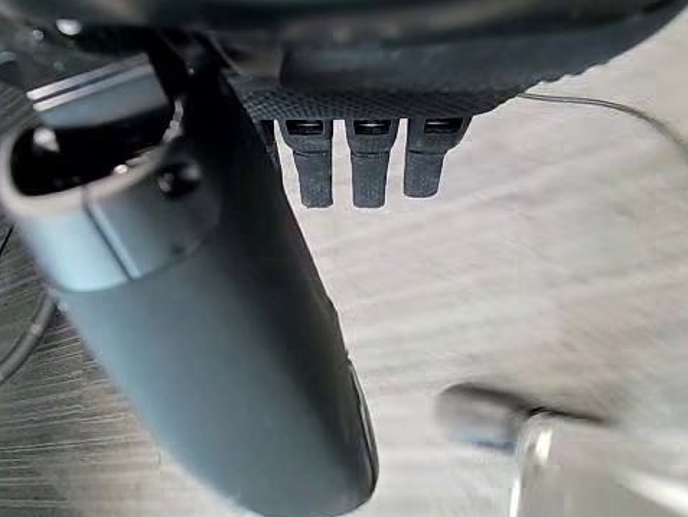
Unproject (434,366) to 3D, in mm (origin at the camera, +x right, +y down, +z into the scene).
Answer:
(127, 152, 626)

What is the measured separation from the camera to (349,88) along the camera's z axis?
68 millimetres

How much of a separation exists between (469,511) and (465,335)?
8.78 inches

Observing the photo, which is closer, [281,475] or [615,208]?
[281,475]

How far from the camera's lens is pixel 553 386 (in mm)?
555

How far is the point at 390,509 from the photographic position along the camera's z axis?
2.060 ft

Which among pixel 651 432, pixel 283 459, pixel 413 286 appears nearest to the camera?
pixel 283 459

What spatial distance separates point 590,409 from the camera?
53.2 centimetres

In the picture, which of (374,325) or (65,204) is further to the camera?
(374,325)

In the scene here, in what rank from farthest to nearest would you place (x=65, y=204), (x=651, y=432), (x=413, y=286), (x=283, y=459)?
(x=413, y=286)
(x=651, y=432)
(x=283, y=459)
(x=65, y=204)

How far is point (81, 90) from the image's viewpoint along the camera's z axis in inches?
1.93

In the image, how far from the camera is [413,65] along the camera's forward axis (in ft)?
0.179

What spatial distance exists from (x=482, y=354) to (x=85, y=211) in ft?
2.000

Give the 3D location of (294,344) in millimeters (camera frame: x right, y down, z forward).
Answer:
(-7, 11, 59)

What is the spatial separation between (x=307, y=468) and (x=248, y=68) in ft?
0.197

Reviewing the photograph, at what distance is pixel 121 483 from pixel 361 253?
0.671 m

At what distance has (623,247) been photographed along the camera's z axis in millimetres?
540

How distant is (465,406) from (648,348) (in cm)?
22.9

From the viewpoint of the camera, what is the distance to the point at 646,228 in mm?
531

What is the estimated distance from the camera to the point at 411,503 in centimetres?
61.5

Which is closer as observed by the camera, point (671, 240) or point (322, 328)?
point (322, 328)

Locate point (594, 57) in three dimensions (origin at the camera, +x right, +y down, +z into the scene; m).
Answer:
(0.033, -0.027, 0.057)

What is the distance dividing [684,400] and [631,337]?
0.082 meters
